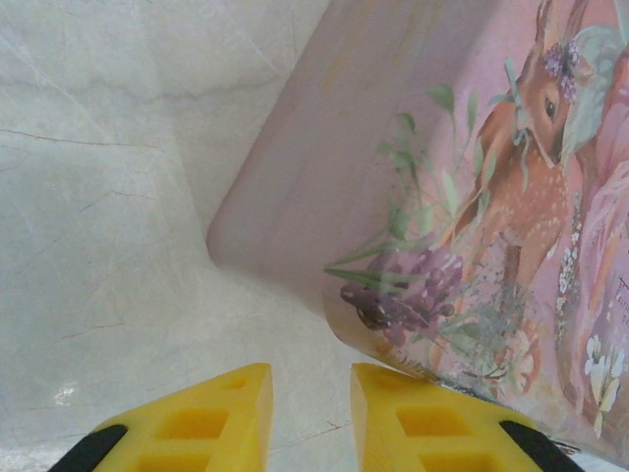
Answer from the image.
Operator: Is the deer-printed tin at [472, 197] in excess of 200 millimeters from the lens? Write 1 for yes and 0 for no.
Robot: 0
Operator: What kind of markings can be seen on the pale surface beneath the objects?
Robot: The pale surface bears thin, irregular veins resembling those of marble.
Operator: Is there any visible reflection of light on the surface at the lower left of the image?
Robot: Yes, a small bright glint is visible on the surface at the lower left.
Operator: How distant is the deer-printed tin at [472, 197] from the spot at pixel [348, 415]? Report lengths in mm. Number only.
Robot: 143
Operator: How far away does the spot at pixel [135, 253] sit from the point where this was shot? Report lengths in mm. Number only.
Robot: 122
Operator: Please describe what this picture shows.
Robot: The picture shows two yellow gripper fingers near a pink container decorated with a spotted fawn, flowers and leaves, resting on a pale, veined surface.
